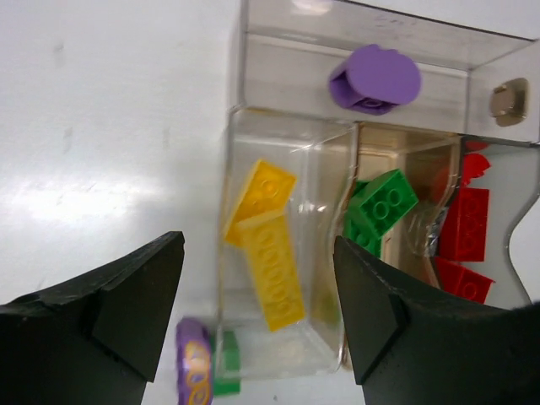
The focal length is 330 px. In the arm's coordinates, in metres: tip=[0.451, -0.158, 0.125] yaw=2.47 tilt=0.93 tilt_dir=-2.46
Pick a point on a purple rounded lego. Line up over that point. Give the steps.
Purple rounded lego: pixel (377, 79)
Where the gripper would land: (227, 231)
Gap right in the picture ≈ 0.106 m
Gap up in the picture ≈ 0.111 m
Picture right, in the arm's axes = (cos(yaw), sin(yaw)) = (cos(2.47), sin(2.47)) = (-0.783, 0.622)
Picture up, in the arm's axes = (-sin(yaw), cos(yaw)) = (-0.622, -0.783)
Move = gap right × picture right + gap up × picture up = 0.106 × (-0.783, 0.622) + 0.111 × (-0.622, -0.783) = (-0.152, -0.021) m
New position = tip + move = (0.451, -0.158) + (-0.152, -0.021) = (0.299, -0.179) m
Distance to move = √((-0.152)² + (-0.021)²) = 0.153 m
Lined up already (within 0.02 m)? 0.153 ≥ 0.02, so no
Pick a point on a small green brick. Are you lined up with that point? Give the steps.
Small green brick: pixel (386, 198)
Where the gripper would land: (227, 231)
Gap right in the picture ≈ 0.116 m
Gap up in the picture ≈ 0.024 m
Picture right, in the arm's axes = (cos(yaw), sin(yaw)) = (cos(2.47), sin(2.47)) = (-0.783, 0.622)
Picture up, in the arm's axes = (-sin(yaw), cos(yaw)) = (-0.622, -0.783)
Move = gap right × picture right + gap up × picture up = 0.116 × (-0.783, 0.622) + 0.024 × (-0.622, -0.783) = (-0.106, 0.053) m
New position = tip + move = (0.451, -0.158) + (-0.106, 0.053) = (0.345, -0.105) m
Distance to move = √((-0.106)² + 0.053²) = 0.119 m
Lined up (within 0.02 m)? 0.119 ≥ 0.02, so no
